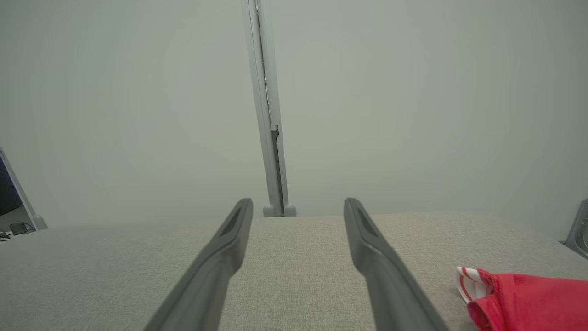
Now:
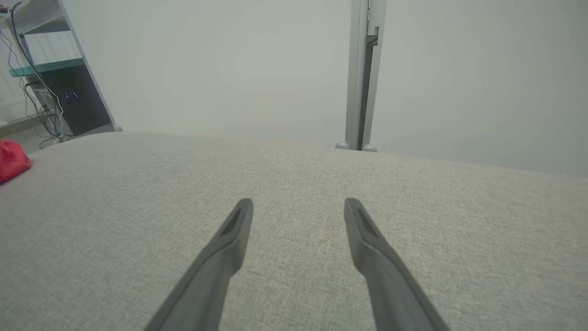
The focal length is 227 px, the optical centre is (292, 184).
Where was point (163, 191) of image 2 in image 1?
[129, 278]
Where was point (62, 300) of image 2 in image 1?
out of view
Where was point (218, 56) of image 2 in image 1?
[151, 147]
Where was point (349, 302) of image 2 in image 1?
[256, 314]
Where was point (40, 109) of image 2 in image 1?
out of view
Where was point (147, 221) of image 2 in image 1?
[124, 301]
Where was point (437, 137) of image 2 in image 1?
[333, 193]
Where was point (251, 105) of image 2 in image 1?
[185, 183]
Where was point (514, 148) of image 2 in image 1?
[383, 193]
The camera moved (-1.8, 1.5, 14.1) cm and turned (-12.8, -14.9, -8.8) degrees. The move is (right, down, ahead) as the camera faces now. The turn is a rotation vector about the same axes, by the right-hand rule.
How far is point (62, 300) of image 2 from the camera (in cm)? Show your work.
In image 1: out of view, so can't triangulate
Estimated depth ≈ 12.5 cm
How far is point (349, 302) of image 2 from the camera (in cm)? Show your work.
In image 1: (256, 314)
Lens distortion: small
Without the rotation = (256, 314) rotated by (12.8, 14.9, 8.8) degrees = (302, 250)
Disparity in y = 250 - 302 = -52 px
Pixels from centre = 250 - 184 = 66 px
Depth = (focal length × move down - pixels from centre × move ahead) / disparity = (227 × 1.5 - 66 × 14.1) / (-52) = (340.5 - 930.6) / (-52) = -590.1 / (-52) = 11.3 cm
